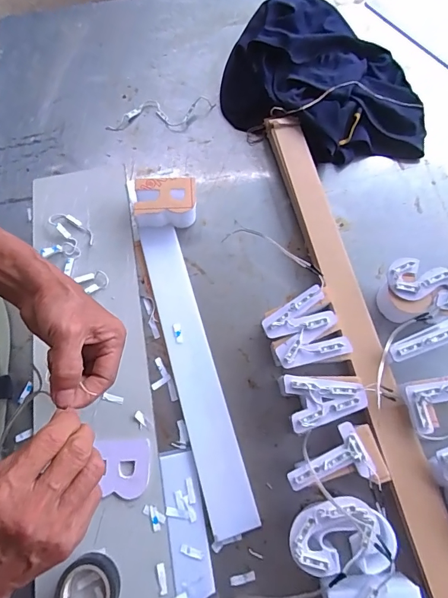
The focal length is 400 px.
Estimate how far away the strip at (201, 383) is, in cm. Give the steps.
Opposite edges: (161, 228), (239, 537)
Physical size ≈ 39.1 cm
Size in pixels = √((239 − 161)² + (537 − 228)²) = 319 px
Distance = focal length × physical size / size in pixels = 400 × 39.1 / 319 = 49.0 cm
